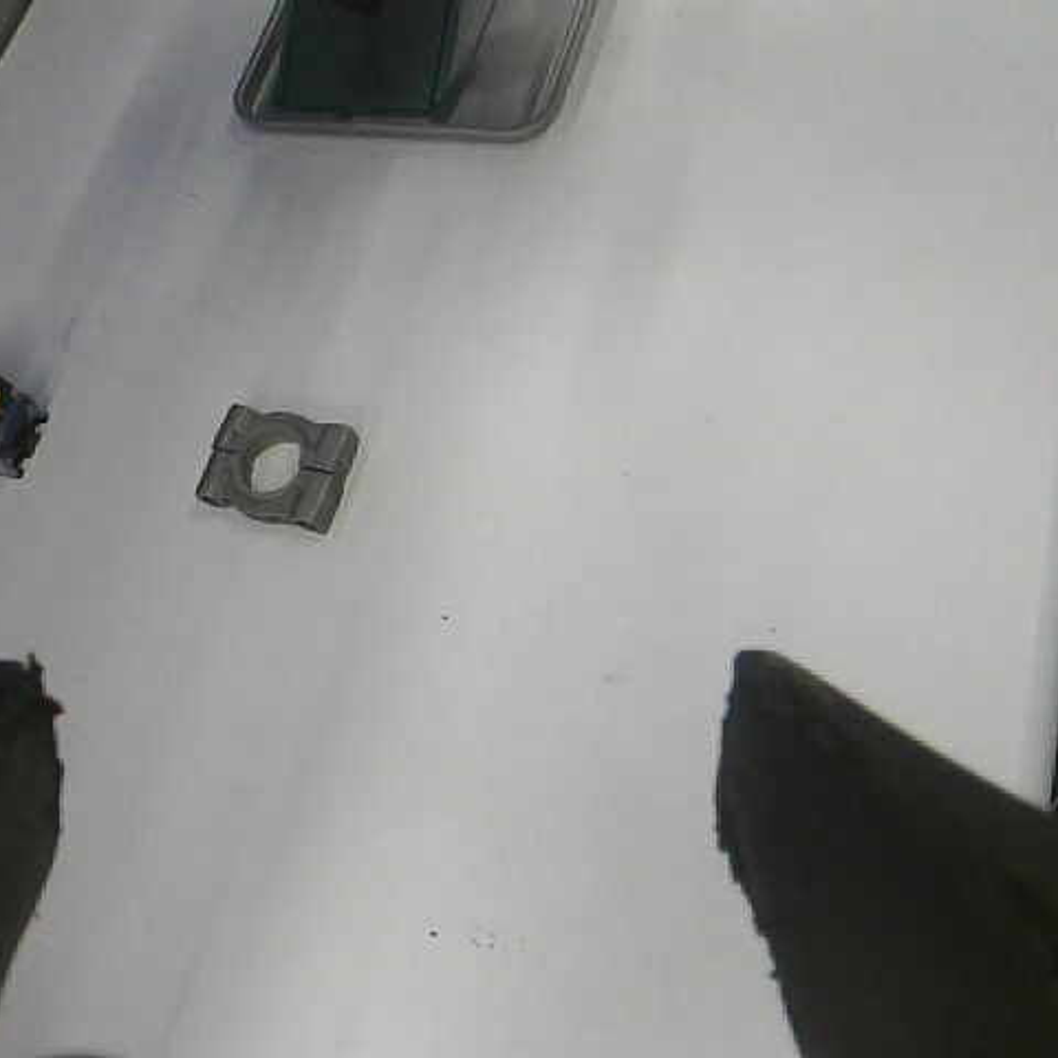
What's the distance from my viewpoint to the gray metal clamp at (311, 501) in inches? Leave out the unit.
14.1

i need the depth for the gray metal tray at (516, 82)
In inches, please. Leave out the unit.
16.4

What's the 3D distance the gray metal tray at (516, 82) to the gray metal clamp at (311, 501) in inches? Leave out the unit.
7.3

